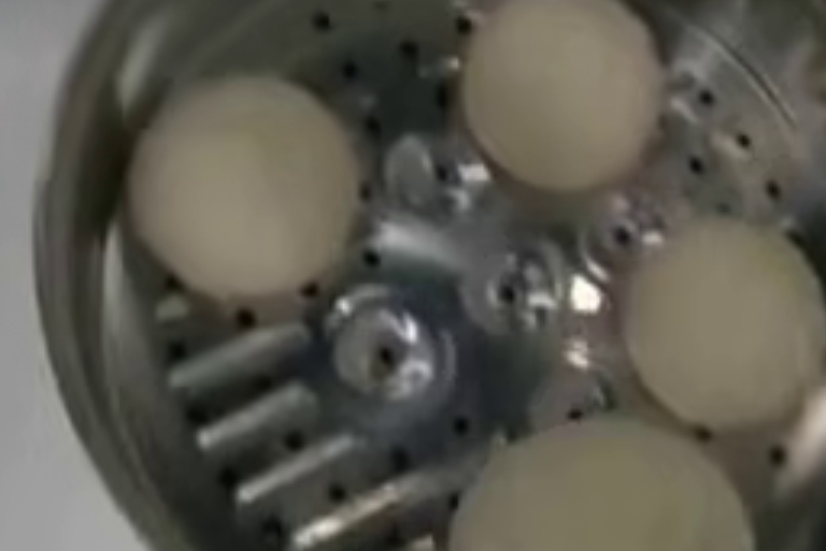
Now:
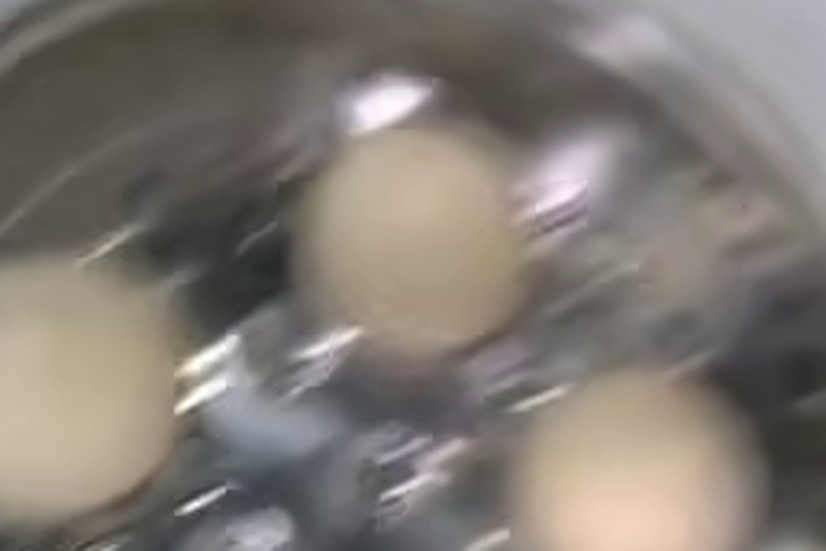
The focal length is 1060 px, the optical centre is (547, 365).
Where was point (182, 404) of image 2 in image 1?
[355, 213]
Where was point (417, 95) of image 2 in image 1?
out of view
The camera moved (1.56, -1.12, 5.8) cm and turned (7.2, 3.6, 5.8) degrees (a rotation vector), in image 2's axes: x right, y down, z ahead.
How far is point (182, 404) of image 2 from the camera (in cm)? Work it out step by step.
Match in image 1: (355, 213)
Lens distortion: small
Corrected for the turn = (355, 213) rotated by (-7.2, -3.6, -5.8) degrees = (280, 369)
Shift in x = 280 - 182 = 98 px
Pixels from centre = 280 - 547 = -267 px
Depth = (focal length * move right - pixels from centre * move ahead) / shift = (1060 * 1.56 - (-267) * 5.8) / 98 = (1653.6 - (-1548.6)) / 98 = 3202.2 / 98 = 32.7 cm
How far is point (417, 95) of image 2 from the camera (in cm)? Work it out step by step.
Match in image 1: out of view, so can't triangulate
Depth: about 37.3 cm
